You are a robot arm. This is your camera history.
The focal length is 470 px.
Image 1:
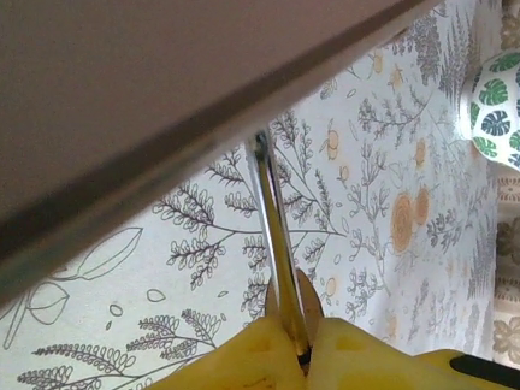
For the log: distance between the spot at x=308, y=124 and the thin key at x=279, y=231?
About 123 mm.
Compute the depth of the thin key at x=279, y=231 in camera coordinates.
Approximately 82 mm.
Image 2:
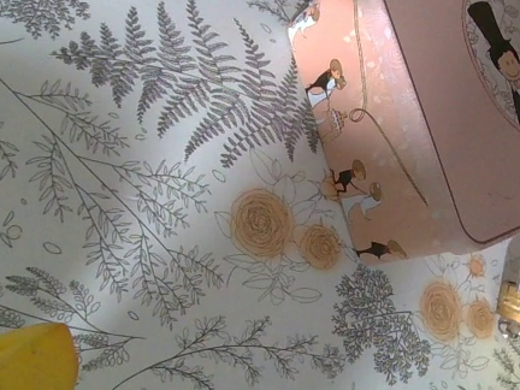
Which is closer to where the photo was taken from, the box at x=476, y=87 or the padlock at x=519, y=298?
The box is closer to the camera.
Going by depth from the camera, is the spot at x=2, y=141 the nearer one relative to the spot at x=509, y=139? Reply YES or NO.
YES
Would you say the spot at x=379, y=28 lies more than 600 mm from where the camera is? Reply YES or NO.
NO
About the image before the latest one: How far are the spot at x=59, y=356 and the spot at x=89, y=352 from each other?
About 8 mm.
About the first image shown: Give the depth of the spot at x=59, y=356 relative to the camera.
It's 116 mm away.
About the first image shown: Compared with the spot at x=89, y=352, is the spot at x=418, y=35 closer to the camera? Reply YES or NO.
NO
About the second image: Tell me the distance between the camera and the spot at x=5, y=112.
222 mm from the camera.
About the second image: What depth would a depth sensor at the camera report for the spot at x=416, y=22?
I'd estimate 244 mm.
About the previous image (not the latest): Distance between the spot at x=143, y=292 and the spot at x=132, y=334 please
approx 11 mm
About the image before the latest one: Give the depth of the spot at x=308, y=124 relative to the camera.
I'd estimate 198 mm.
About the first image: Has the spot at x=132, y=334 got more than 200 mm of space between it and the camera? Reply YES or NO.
NO
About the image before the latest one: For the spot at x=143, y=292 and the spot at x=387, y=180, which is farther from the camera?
The spot at x=387, y=180 is further.
